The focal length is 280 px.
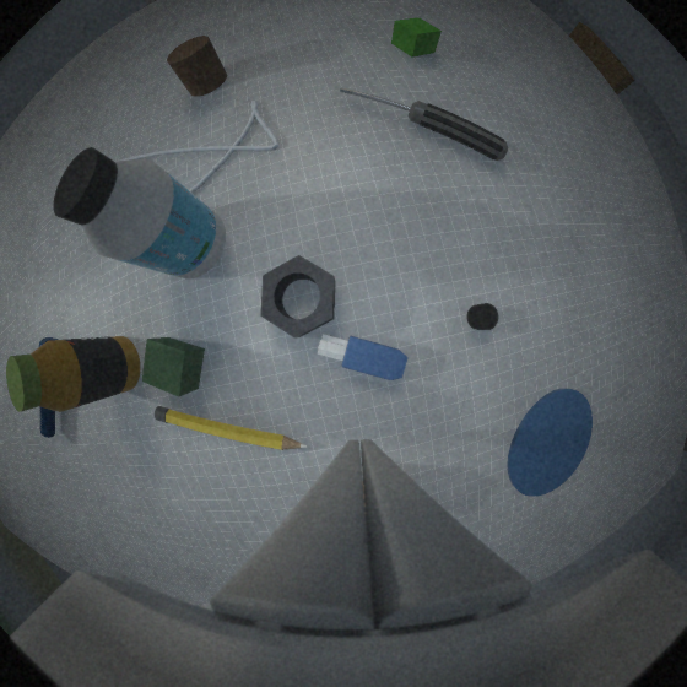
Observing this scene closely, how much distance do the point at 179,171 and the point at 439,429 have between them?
0.875 feet

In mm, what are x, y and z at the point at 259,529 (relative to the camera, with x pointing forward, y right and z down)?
(173, -65, 143)

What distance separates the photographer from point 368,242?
0.524 feet

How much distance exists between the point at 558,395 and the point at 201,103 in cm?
37.6

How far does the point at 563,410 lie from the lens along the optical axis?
160 millimetres

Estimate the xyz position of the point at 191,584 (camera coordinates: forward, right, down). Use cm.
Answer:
(18.1, -16.0, 25.4)

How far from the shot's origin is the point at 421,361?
163 millimetres

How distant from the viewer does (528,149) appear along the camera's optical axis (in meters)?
0.152

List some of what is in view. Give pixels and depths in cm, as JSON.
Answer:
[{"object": "block", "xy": [172, 366], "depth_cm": 14.1}, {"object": "coaster", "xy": [550, 442], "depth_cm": 16.1}, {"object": "pencil", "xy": [226, 429], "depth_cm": 15.8}, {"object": "plug", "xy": [364, 356], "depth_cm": 15.0}, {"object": "nut", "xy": [279, 287], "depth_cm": 14.8}, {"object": "bottle", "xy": [140, 215], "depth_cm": 8.4}]

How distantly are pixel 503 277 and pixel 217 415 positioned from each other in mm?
211

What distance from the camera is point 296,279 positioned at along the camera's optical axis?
0.157 m

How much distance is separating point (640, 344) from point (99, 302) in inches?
19.57

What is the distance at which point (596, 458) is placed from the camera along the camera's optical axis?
16.6cm

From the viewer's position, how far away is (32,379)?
0.247ft

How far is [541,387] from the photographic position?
16.3cm
